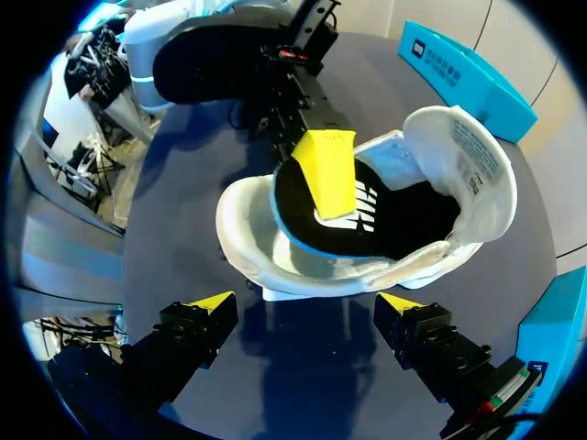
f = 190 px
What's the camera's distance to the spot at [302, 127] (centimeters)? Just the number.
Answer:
7.6
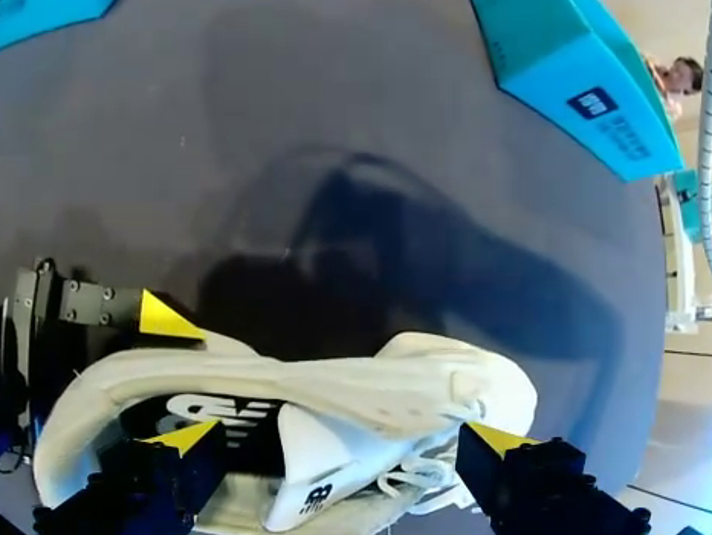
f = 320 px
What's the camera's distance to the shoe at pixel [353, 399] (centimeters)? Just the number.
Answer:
10.3
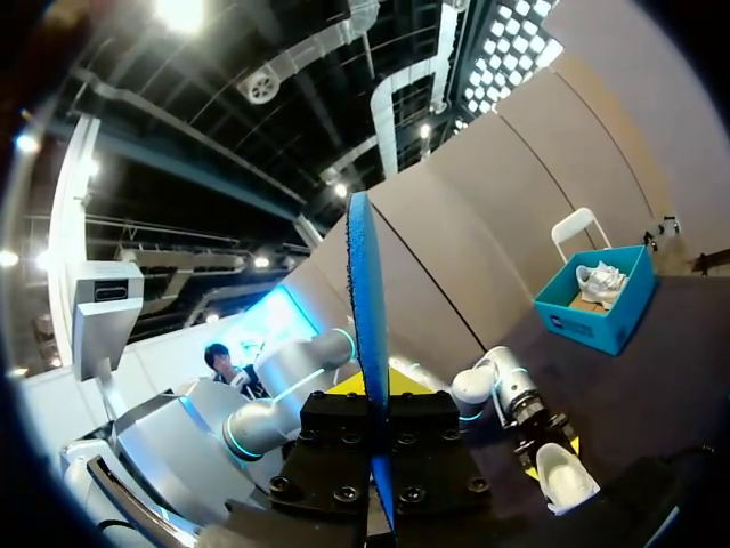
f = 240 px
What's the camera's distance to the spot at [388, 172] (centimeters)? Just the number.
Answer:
573.9
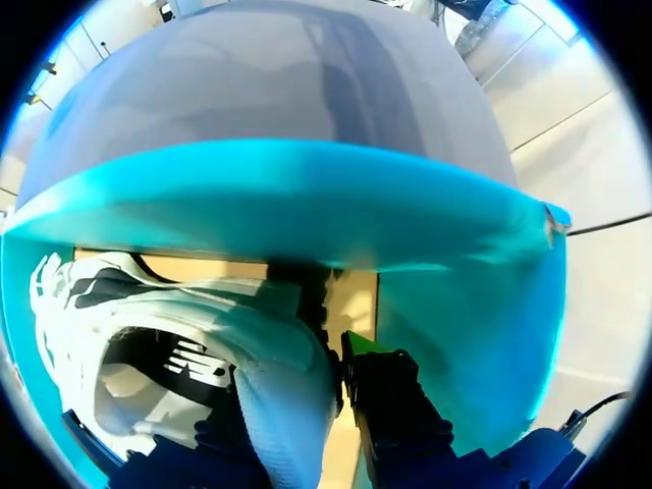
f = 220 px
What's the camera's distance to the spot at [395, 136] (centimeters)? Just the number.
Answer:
18.4
